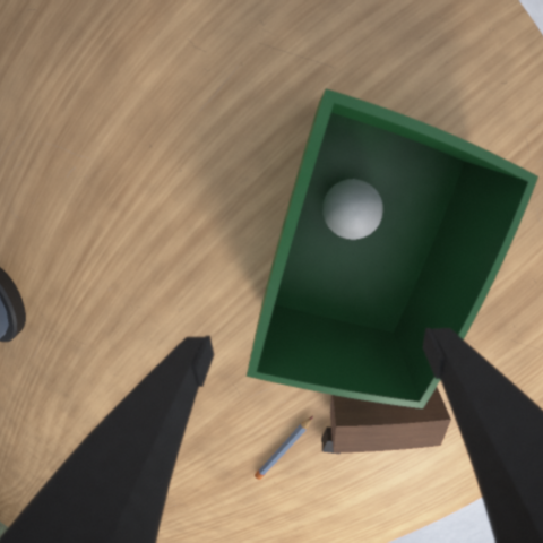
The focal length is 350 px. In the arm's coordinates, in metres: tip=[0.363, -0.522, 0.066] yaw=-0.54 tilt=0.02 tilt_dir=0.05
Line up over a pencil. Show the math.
Pencil: pixel (283, 448)
Going straight down, the gripper lands at: (312, 226)
Gap right in the image: about -0.041 m
Gap up in the image: about -0.238 m
Image right, in the arm's axes = (cos(yaw), sin(yaw)) = (cos(-0.54), sin(-0.54)) = (0.858, -0.514)
Image up, in the arm's axes = (-sin(yaw), cos(yaw)) = (0.514, 0.858)
Move = gap right * image right + gap up * image up = -0.041 * (0.858, -0.514) + (-0.238) * (0.514, 0.858) = (-0.158, -0.183) m
New position = tip + move = (0.363, -0.522) + (-0.158, -0.183) = (0.205, -0.705) m
Distance to move = sqrt((-0.158)^2 + (-0.183)^2) = 0.242 m
Lined up to begin with (within 0.02 m)? 0.242 >= 0.02, so no
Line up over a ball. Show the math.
Ball: pixel (352, 208)
Going straight down, the gripper lands at: (312, 226)
Gap right in the image: about 0.025 m
Gap up in the image: about 0.022 m
Image right, in the arm's axes = (cos(yaw), sin(yaw)) = (cos(-0.54), sin(-0.54)) = (0.858, -0.514)
Image up, in the arm's axes = (-sin(yaw), cos(yaw)) = (0.514, 0.858)
Move = gap right * image right + gap up * image up = 0.025 * (0.858, -0.514) + 0.022 * (0.514, 0.858) = (0.033, 0.006) m
New position = tip + move = (0.363, -0.522) + (0.033, 0.006) = (0.396, -0.516) m
Distance to move = sqrt(0.033^2 + 0.006^2) = 0.034 m
Lined up to begin with (within 0.02 m)? 0.034 >= 0.02, so no
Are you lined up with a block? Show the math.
Block: pixel (386, 424)
Going straight down, the gripper lands at: (312, 226)
Gap right in the image: about 0.055 m
Gap up in the image: about -0.157 m
Image right, in the arm's axes = (cos(yaw), sin(yaw)) = (cos(-0.54), sin(-0.54)) = (0.858, -0.514)
Image up, in the arm's axes = (-sin(yaw), cos(yaw)) = (0.514, 0.858)
Move = gap right * image right + gap up * image up = 0.055 * (0.858, -0.514) + (-0.157) * (0.514, 0.858) = (-0.034, -0.163) m
New position = tip + move = (0.363, -0.522) + (-0.034, -0.163) = (0.329, -0.685) m
Distance to move = sqrt((-0.034)^2 + (-0.163)^2) = 0.167 m
Lined up (within 0.02 m)? 0.167 >= 0.02, so no
